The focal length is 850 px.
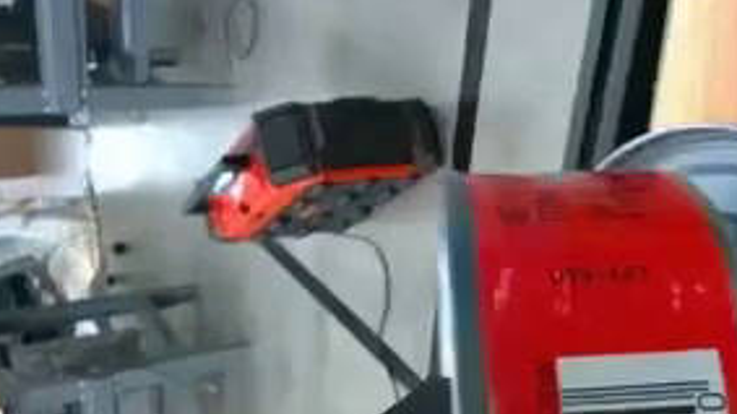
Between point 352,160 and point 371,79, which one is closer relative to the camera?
point 352,160

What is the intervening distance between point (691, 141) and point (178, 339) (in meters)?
3.316

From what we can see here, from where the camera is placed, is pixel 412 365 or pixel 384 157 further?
pixel 412 365

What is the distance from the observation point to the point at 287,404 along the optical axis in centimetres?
275.4

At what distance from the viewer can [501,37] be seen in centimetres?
163.8

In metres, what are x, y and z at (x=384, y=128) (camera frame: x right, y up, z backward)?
(0.038, 0.154, -1.727)

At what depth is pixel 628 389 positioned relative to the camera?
8.1cm

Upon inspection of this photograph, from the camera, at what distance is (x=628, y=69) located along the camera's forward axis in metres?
0.207

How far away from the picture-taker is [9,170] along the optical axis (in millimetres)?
4635

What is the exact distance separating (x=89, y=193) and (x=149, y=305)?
1.371m

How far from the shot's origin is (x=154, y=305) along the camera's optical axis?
342.8cm

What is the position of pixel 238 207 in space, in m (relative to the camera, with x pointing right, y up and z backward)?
(-0.261, -0.003, -1.846)

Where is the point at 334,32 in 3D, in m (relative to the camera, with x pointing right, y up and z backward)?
(-0.074, 0.436, -2.214)

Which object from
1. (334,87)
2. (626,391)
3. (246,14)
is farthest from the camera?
(246,14)

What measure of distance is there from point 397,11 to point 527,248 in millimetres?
1906

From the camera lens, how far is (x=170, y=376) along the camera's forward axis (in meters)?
3.014

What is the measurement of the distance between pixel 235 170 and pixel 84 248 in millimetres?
2843

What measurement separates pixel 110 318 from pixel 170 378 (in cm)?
51.2

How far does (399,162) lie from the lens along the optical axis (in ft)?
5.643

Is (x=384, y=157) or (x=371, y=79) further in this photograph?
(x=371, y=79)

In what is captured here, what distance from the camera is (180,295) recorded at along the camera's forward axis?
348.5 centimetres

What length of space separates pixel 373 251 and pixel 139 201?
6.781 feet

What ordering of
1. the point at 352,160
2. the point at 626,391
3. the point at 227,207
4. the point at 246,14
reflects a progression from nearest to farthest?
the point at 626,391 → the point at 352,160 → the point at 227,207 → the point at 246,14
